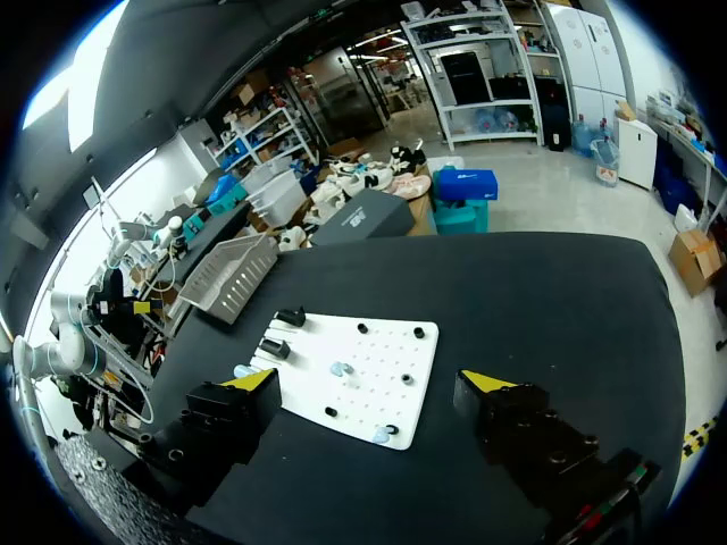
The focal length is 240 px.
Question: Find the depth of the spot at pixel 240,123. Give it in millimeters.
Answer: 2898 millimeters

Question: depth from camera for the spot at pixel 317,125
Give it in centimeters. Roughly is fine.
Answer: 290 centimeters

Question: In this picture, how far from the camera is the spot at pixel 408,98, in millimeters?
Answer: 4363 millimeters

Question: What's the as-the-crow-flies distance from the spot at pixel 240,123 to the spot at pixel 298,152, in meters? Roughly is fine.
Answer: 1.24 meters

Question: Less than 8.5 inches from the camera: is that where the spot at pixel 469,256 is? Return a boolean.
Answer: false

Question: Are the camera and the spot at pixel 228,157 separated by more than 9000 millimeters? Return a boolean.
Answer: false

